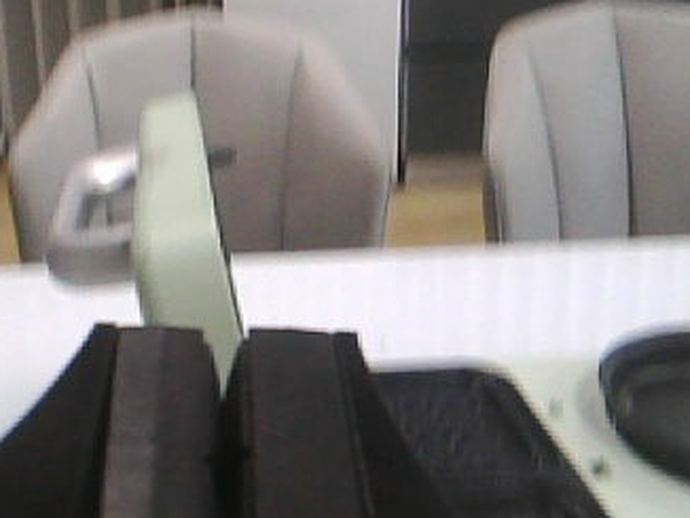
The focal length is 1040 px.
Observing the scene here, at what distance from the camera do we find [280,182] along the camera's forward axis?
1.36m

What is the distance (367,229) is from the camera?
131.0cm

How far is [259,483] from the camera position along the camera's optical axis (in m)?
0.09

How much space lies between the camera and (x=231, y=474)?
0.310 ft

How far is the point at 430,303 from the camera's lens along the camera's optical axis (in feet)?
2.86

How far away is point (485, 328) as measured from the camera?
83.2 centimetres

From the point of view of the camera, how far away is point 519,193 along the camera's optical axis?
1344mm

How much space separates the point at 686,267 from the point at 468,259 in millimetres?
187

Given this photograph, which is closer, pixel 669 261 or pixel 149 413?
pixel 149 413

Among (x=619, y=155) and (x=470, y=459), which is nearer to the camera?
(x=470, y=459)

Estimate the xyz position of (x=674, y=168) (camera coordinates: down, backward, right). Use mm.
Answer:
(-125, -1455, 438)

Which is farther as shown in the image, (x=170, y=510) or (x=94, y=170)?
(x=94, y=170)

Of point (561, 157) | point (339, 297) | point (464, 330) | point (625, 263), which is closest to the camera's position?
point (464, 330)

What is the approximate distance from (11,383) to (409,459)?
688 millimetres

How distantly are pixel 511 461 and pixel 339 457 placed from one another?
47.2 cm

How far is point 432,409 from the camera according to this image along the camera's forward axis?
23.70 inches

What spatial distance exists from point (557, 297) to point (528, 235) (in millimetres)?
482

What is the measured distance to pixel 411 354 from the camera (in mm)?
785

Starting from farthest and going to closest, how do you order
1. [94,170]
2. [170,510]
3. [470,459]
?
[470,459] → [94,170] → [170,510]

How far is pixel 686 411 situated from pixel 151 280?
0.38 meters

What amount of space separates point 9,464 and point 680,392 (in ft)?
1.94

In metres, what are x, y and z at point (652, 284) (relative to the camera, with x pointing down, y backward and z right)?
(0.020, -0.928, 0.259)

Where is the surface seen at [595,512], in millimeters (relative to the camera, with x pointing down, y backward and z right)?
(116, -511, 114)
